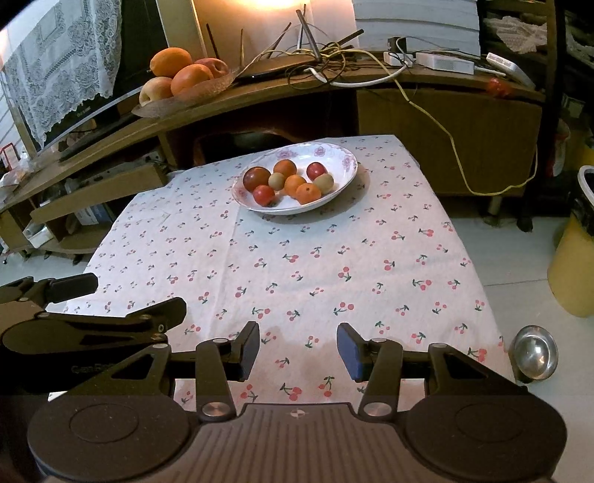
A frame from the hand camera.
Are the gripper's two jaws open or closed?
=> They're open.
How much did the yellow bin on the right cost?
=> Can't tell from the photo.
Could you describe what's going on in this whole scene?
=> A black gripper reaches toward a table covered with a white cloth printed with small red cherries, where a plate holds small round fruits or tomatoes in red, orange and pale green. Behind it, a wooden cabinet carries a clear bowl of larger fruit, a tangle of cables and some electronic devices. A metal bowl and a yellow bin sit on the tiled floor to the right.
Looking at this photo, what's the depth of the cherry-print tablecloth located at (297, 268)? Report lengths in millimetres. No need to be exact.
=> Around 298 millimeters
